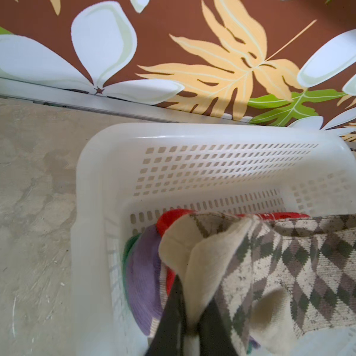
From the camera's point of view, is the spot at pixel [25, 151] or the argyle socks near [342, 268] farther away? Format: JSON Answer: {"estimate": "spot at pixel [25, 151]"}
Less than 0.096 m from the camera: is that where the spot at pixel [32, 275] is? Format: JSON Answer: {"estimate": false}
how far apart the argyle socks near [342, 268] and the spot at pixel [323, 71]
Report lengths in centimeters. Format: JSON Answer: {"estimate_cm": 26.8}
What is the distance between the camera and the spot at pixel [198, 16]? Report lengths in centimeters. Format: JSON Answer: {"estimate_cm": 20.2}
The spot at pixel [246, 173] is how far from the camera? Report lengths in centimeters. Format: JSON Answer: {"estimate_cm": 26.8}
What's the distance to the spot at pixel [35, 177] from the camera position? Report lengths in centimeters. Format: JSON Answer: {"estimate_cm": 21.1}
